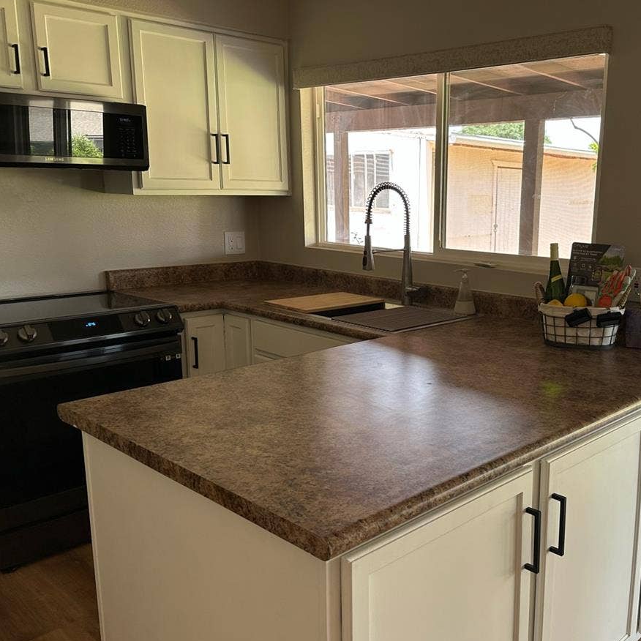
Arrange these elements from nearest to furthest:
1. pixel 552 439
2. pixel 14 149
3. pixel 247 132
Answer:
pixel 552 439 < pixel 14 149 < pixel 247 132

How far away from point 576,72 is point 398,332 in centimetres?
114

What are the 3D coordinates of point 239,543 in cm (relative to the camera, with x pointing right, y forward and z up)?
(-15, 124, -40)

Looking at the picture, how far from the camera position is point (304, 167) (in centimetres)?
361

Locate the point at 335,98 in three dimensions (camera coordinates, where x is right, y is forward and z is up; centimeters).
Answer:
(8, 351, 112)

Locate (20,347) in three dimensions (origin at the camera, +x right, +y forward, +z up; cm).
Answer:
(-106, 245, -10)

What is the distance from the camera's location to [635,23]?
227 cm

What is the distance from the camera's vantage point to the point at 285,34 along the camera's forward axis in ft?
11.7

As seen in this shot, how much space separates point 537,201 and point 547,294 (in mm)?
539

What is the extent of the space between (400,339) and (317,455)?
1101mm

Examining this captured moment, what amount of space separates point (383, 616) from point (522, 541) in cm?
42

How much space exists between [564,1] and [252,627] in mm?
2271

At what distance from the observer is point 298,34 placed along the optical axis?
3.51 m

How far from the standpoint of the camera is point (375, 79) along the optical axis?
123 inches

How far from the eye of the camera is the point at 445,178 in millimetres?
3006

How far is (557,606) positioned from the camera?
1568mm

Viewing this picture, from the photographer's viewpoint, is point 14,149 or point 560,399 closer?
point 560,399

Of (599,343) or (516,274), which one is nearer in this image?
(599,343)

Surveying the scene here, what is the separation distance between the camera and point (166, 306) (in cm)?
285

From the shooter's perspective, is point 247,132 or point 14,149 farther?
point 247,132

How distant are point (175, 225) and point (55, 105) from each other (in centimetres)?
99

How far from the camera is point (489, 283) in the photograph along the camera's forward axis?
2823mm

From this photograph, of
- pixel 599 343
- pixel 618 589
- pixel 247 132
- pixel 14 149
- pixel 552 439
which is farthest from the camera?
pixel 247 132
